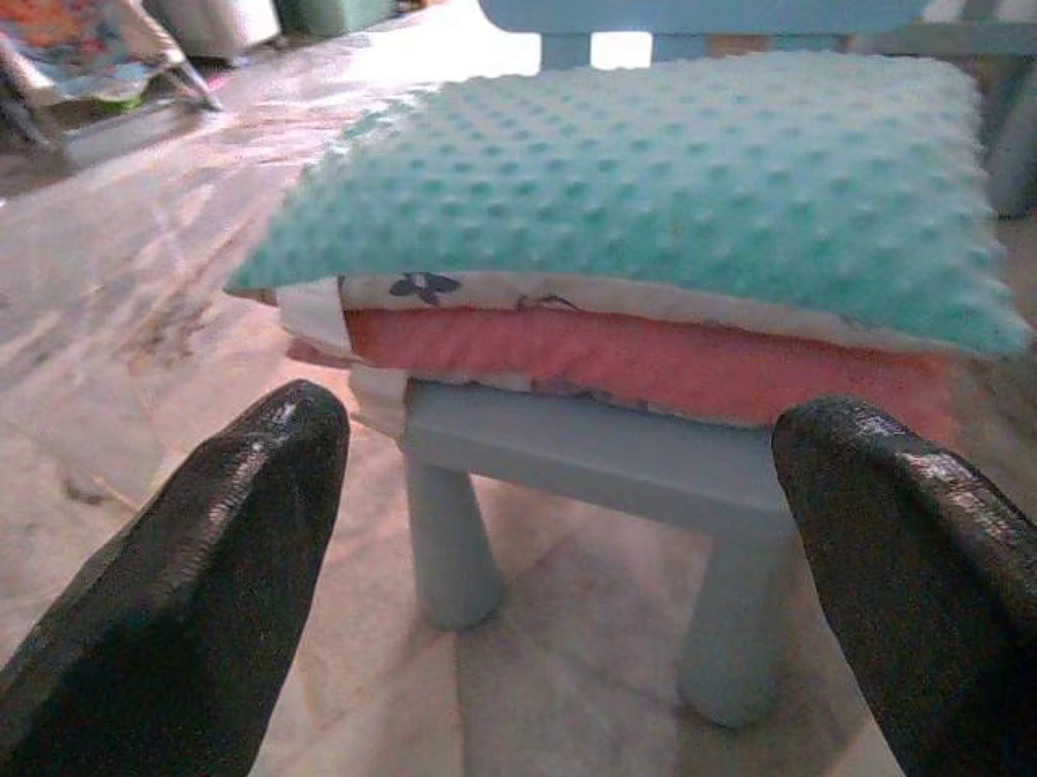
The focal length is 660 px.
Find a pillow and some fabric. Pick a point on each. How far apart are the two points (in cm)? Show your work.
Pillow: at (789, 190), depth: about 32.2 cm
Fabric: at (707, 373), depth: about 37.5 cm
Offset across the image: about 9.3 cm
Depth offset = 37.5 - 32.2 = 5.3 cm
Total distance = sqrt(offset across the image^2 + depth offset^2) = sqrt(9.3^2 + 5.3^2) = 10.7 cm
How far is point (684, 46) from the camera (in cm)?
52.5
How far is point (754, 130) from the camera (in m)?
0.353
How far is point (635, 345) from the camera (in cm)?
38.1
